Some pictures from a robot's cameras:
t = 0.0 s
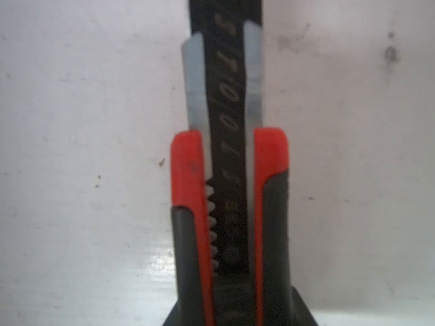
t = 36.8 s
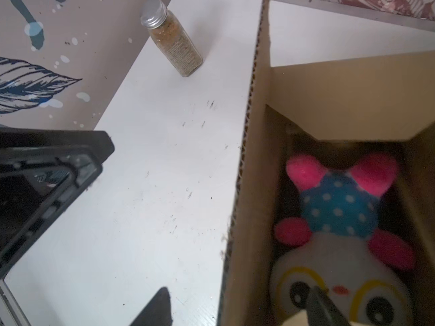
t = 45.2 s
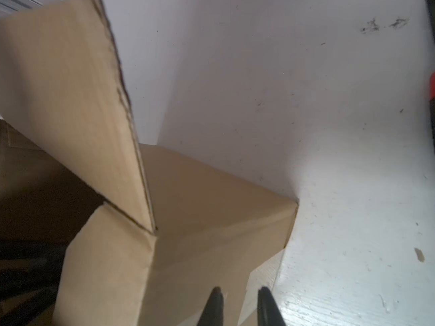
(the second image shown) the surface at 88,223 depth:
0.449 meters
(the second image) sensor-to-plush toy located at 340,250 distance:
0.191 meters
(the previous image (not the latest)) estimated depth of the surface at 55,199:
0.129 meters
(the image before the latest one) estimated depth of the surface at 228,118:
0.386 meters
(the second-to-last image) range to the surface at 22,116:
0.477 meters
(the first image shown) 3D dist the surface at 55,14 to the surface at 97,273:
0.094 meters
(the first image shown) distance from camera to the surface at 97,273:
0.101 meters
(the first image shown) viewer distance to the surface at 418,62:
0.070 meters
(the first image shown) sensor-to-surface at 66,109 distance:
0.089 meters
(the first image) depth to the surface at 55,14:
0.083 meters
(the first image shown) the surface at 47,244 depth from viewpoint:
0.102 meters
